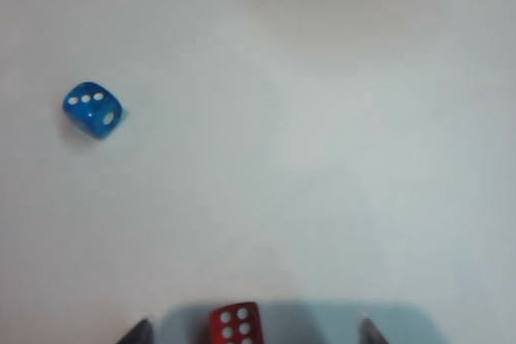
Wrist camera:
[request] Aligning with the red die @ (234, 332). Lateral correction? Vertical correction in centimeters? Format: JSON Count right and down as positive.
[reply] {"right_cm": -0.6, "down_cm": 1.2}
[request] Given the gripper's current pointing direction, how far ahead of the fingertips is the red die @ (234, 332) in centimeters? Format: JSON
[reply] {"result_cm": 0.5}
